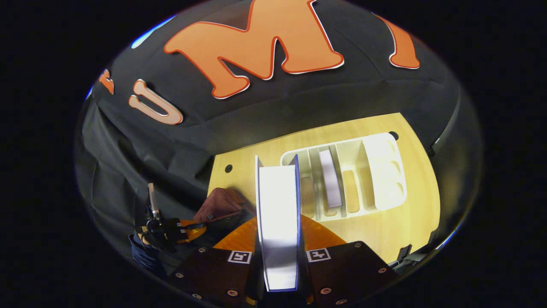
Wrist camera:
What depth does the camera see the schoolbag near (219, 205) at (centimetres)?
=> 53.0 centimetres.
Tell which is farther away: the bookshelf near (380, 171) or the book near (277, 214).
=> The bookshelf.
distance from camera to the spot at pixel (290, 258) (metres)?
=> 0.084 metres.
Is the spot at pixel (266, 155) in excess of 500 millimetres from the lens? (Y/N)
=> Y.
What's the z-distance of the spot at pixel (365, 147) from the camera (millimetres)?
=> 334 millimetres.
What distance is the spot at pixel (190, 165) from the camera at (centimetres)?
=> 75.1 centimetres.
